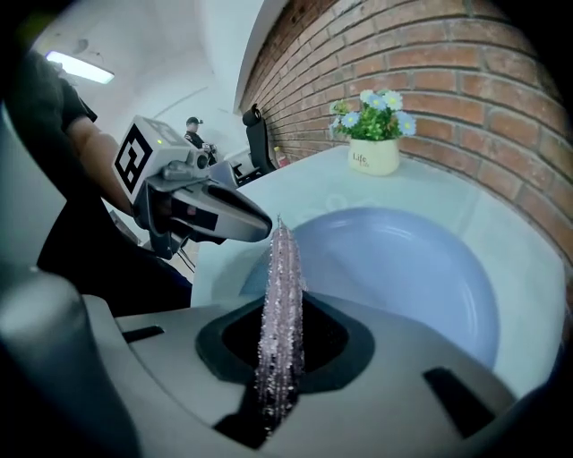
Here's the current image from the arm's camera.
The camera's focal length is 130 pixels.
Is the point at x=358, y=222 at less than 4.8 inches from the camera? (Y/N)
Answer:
N
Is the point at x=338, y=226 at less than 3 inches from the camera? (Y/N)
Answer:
N
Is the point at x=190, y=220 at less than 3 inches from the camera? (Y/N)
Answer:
N
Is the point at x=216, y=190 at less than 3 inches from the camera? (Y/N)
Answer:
N
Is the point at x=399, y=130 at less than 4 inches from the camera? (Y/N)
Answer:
N
